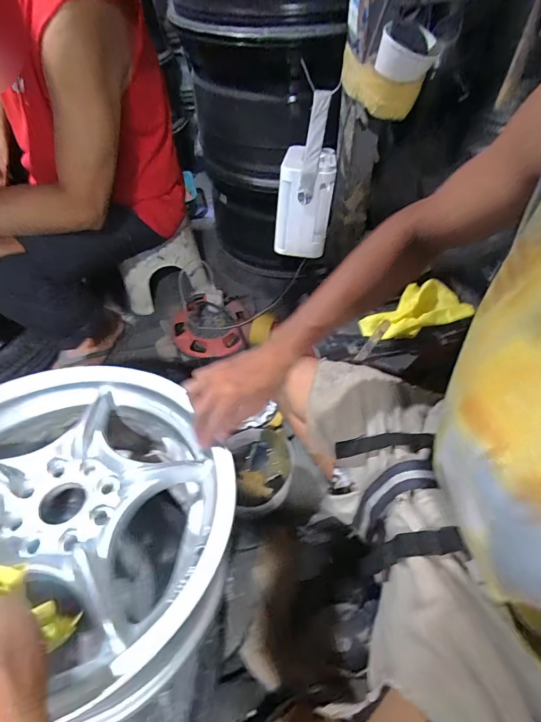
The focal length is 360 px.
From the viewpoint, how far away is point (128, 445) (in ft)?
2.057

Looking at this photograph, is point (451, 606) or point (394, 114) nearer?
point (451, 606)

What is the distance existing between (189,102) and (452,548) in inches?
69.18

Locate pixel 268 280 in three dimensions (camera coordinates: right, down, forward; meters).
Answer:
(-0.007, -0.250, 1.138)

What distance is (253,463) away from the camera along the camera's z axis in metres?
0.755

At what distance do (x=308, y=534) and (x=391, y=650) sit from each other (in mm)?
350

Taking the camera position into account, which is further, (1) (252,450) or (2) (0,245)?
(1) (252,450)

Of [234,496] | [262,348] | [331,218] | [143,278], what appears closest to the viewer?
[234,496]

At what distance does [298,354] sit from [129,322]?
2.401 feet

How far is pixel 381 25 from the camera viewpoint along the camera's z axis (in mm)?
521

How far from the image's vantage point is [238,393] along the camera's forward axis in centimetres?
46.3

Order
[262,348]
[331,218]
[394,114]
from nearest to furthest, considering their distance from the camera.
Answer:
[262,348] < [394,114] < [331,218]

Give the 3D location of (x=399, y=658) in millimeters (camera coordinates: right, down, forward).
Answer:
(117, 270, 331)

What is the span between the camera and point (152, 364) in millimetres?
940

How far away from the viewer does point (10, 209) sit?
559 millimetres

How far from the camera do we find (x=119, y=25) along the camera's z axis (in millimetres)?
544

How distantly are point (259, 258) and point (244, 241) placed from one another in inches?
2.87

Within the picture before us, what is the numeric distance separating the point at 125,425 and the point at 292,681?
18.54 inches

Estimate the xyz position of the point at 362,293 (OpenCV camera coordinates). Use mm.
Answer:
(117, -87, 466)

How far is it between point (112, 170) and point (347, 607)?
0.809m

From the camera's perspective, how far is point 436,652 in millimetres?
295

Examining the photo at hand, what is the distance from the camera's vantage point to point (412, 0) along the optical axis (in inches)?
19.72
